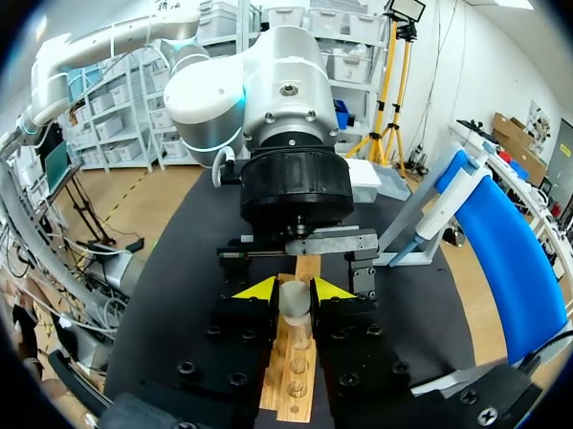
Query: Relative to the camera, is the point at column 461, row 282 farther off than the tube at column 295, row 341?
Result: Yes.
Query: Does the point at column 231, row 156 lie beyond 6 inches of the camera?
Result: Yes.
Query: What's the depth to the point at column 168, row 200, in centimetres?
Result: Depth: 172.5 centimetres.
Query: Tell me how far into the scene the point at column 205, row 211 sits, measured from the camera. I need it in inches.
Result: It's roughly 19.5 inches from the lens.
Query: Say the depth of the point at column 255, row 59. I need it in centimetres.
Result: About 17.6 centimetres.
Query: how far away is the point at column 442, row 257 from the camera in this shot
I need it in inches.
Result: Close to 14.4 inches.
